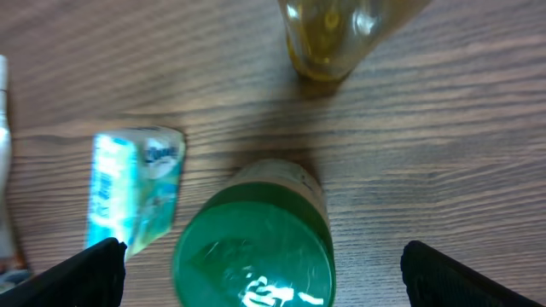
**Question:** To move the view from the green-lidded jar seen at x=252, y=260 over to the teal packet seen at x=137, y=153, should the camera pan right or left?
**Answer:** left

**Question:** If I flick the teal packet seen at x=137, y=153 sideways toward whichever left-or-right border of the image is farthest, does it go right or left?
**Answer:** right

